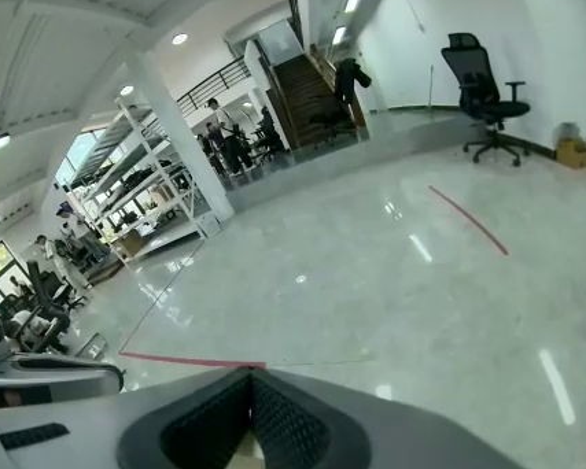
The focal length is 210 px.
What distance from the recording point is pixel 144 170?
218.9cm

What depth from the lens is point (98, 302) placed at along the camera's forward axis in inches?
85.38

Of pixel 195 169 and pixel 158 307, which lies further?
pixel 195 169

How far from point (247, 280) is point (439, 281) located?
1044mm

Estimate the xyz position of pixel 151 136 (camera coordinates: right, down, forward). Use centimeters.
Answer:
(-166.0, -128.7, 211.7)

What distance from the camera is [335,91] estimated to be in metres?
2.69

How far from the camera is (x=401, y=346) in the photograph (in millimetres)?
620

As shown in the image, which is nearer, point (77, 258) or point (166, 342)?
point (166, 342)

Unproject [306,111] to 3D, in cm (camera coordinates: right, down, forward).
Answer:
(40.7, -296.5, 484.7)

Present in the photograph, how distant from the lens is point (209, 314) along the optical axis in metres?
1.11

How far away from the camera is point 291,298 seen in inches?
39.82

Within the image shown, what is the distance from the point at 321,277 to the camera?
42.29 inches

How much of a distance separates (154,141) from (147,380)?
2.73m

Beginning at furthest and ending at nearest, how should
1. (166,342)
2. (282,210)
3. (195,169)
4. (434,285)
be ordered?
(195,169) > (282,210) > (166,342) > (434,285)

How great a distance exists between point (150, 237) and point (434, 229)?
3.85 m

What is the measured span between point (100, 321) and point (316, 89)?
21.175ft

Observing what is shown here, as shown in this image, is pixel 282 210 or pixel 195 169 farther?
pixel 195 169

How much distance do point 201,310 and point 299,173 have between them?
6.532 ft

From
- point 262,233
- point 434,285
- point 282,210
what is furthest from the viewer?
point 282,210

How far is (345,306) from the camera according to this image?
85.7cm

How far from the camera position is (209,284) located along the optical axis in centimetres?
142.8

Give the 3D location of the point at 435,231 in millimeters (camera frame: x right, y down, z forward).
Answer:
(776, -39, 1067)

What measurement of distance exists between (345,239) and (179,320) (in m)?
1.21
